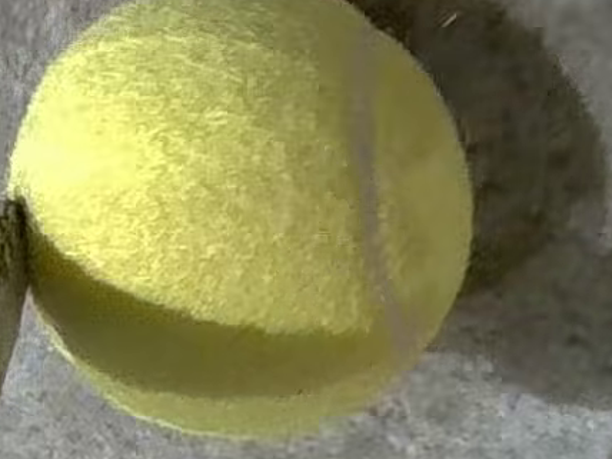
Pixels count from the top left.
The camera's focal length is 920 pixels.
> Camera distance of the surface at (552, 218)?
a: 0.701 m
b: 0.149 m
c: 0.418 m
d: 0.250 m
b
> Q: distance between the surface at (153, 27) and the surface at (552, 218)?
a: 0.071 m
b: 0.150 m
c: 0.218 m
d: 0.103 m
a
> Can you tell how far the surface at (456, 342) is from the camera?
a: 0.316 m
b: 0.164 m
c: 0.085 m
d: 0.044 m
b
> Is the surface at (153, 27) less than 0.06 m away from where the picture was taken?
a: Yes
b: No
b
